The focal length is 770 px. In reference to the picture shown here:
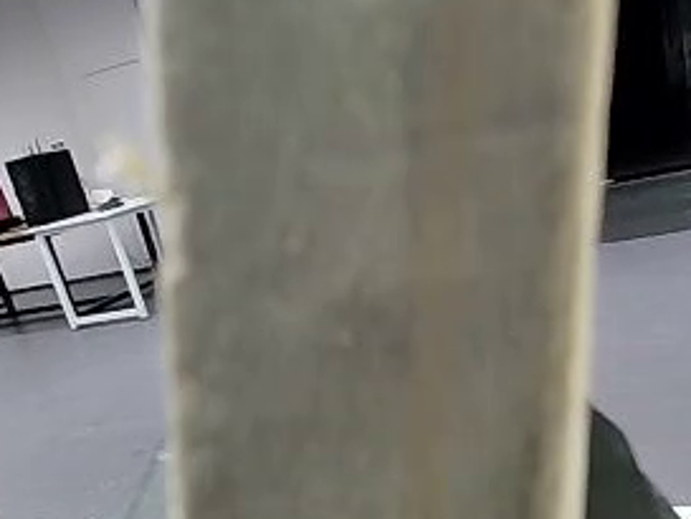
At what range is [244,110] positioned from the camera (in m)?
0.047

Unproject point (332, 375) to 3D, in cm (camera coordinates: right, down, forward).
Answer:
(-0.1, 0.7, 4.9)

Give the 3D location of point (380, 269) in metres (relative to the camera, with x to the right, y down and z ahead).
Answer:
(0.002, 0.001, 0.048)

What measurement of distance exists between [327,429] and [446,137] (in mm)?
20

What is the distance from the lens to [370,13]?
46mm

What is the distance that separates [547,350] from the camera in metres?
0.050

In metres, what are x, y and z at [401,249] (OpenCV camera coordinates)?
(0.003, -0.001, 0.048)

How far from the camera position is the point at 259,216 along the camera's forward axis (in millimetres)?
48

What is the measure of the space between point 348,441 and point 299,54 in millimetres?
24

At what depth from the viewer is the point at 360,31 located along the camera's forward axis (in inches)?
1.83

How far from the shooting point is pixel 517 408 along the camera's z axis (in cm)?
5.0

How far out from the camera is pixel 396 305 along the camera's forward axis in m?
0.048

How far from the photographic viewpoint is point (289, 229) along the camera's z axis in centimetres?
4.8

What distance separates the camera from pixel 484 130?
0.047 meters
